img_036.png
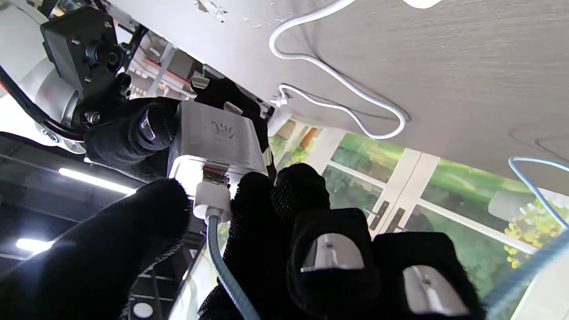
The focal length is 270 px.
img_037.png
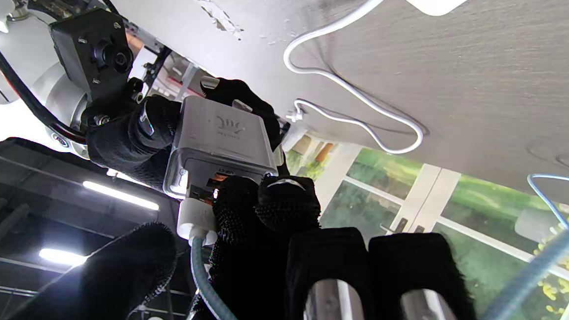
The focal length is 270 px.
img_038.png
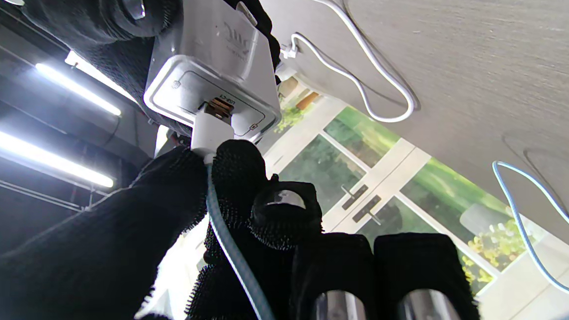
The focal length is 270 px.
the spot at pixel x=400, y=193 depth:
52.6cm
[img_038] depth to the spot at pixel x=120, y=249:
6.2cm
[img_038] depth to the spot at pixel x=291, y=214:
7.5cm
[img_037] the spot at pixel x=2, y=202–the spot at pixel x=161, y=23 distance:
311.2cm
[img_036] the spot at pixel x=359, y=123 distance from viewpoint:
49.2cm
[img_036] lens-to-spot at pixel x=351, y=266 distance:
6.0cm
